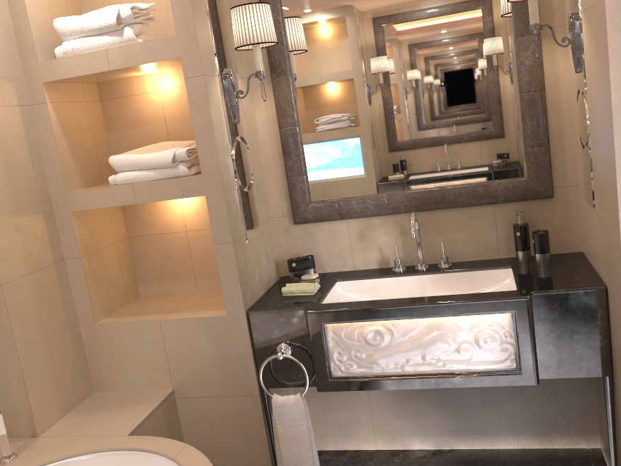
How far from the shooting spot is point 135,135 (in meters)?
2.84

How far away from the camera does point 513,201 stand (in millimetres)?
2584

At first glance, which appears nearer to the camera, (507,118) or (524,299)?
(524,299)

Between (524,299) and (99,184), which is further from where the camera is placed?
(99,184)

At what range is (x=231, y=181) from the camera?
97.2 inches

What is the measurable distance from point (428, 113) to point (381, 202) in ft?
1.41

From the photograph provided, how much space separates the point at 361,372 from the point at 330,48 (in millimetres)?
1350

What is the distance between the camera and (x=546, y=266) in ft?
8.06

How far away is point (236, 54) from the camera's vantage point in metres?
2.65

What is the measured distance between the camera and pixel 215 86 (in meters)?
2.40

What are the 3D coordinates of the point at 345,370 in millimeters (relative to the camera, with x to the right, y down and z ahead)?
(135, 530, 2400)

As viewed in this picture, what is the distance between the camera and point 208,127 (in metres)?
2.35

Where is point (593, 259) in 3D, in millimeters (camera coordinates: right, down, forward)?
(1073, 100, 2338)

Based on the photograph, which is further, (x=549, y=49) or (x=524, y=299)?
(x=549, y=49)

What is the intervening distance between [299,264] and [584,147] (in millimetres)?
1262

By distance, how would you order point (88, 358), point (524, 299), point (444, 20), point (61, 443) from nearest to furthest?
point (524, 299) → point (61, 443) → point (444, 20) → point (88, 358)

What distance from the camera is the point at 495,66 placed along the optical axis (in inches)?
98.2

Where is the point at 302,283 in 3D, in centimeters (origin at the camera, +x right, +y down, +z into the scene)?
(-3, 21, 262)

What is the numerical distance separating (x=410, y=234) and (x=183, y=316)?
991 millimetres

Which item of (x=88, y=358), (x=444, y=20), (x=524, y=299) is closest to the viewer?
(x=524, y=299)

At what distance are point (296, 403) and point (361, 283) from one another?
596 mm

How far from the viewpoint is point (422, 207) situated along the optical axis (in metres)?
2.68

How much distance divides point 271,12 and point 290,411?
5.14 feet
